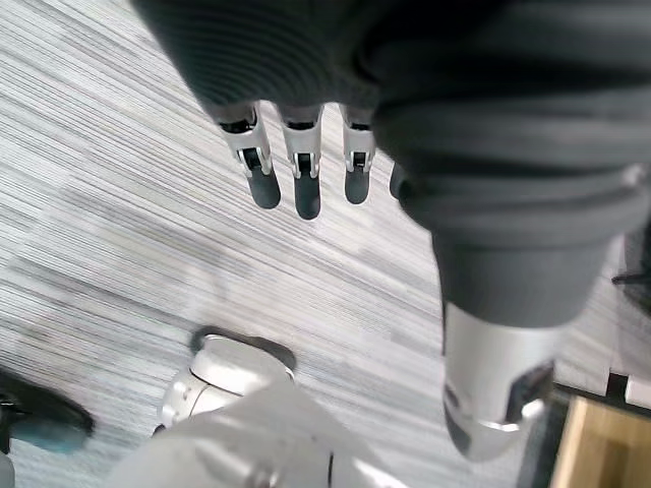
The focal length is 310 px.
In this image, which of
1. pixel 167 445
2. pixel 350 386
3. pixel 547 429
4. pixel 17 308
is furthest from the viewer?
pixel 547 429

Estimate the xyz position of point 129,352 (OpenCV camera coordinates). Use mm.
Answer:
(-319, 155, 481)

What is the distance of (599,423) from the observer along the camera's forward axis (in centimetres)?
67.4

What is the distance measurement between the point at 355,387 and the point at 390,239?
30.9 cm

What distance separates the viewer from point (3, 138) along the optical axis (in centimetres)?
43.7

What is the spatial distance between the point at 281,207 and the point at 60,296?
0.360 m

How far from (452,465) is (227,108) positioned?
82.8 centimetres

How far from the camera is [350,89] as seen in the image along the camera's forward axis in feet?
0.221

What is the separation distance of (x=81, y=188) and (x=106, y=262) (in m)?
0.118

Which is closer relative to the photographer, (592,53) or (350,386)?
(592,53)

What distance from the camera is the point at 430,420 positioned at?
0.666m

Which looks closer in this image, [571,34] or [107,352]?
[571,34]

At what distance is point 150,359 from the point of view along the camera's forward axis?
19.28 inches

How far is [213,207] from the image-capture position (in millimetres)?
534

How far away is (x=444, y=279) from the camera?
7.3cm

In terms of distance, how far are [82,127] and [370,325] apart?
1.953 ft

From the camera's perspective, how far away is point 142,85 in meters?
0.506

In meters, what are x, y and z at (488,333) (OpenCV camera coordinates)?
(0.034, 0.018, 0.067)

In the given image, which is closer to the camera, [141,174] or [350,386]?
[141,174]

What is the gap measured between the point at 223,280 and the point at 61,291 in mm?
225

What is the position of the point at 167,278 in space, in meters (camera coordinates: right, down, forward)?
(-0.273, 0.041, 0.504)

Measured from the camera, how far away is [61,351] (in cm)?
45.2

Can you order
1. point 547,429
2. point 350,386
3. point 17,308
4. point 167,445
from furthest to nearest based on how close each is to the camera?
point 547,429, point 350,386, point 17,308, point 167,445
